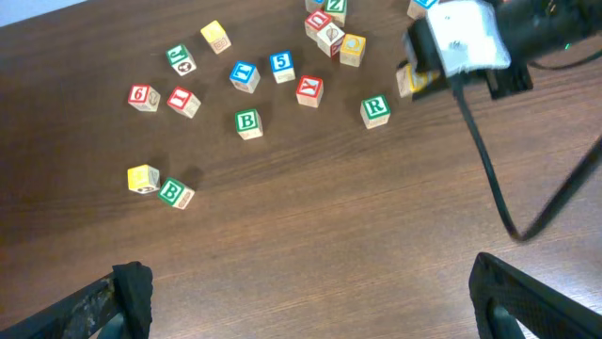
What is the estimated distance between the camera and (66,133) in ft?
1.61

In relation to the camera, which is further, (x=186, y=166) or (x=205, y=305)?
(x=186, y=166)

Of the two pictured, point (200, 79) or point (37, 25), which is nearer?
point (200, 79)

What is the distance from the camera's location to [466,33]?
0.23 metres

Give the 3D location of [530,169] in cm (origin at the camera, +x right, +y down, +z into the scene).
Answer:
(29.1, -0.1, 38.5)

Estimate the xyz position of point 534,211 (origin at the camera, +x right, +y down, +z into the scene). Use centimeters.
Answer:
(28.7, 5.1, 37.1)

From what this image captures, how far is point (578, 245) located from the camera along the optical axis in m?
0.36

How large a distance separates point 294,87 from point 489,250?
338mm

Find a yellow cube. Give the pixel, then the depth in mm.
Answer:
(142, 177), 418 mm

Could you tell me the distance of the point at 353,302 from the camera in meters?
0.37

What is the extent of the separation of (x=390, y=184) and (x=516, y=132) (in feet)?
0.59

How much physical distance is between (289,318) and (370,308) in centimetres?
10.0

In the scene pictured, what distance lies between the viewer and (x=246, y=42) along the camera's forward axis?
0.49 metres

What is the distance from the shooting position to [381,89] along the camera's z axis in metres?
0.44

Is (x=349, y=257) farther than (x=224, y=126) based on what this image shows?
No

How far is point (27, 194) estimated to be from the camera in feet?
1.54

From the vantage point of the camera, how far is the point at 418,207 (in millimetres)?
391

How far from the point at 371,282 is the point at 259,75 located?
0.33m
